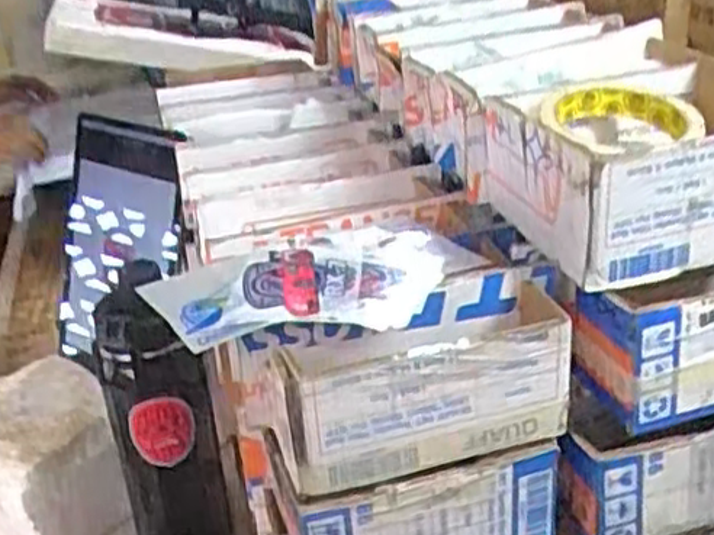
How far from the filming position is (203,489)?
0.843 metres

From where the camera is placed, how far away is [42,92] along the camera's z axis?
2.012 metres

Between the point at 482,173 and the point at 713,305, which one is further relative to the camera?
the point at 482,173

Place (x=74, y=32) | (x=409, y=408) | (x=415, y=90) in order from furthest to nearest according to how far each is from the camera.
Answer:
(x=74, y=32) → (x=415, y=90) → (x=409, y=408)

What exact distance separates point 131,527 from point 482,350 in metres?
0.496

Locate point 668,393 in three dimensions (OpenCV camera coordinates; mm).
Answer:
(173, 70, 507)

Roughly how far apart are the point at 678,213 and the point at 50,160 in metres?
1.228

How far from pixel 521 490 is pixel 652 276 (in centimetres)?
14.1

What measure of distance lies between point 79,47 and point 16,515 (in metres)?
0.863

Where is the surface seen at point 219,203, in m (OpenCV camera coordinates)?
(-0.097, -0.045, 0.656)

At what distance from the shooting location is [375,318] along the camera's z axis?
490mm

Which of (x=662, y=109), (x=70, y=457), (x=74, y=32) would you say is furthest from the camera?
(x=74, y=32)

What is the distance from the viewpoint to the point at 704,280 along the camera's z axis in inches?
20.58

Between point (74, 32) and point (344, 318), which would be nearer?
point (344, 318)

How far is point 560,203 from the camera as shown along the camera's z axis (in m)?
0.508

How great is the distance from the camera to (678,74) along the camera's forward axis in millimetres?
605

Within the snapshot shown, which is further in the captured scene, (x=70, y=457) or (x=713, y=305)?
(x=70, y=457)

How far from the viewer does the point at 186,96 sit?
36.23 inches

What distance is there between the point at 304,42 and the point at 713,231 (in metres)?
1.263

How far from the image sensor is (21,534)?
0.795 meters

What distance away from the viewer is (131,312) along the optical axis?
0.661 metres

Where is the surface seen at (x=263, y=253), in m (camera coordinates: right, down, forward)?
(-0.057, -0.009, 0.561)

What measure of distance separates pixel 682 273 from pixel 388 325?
0.169 metres
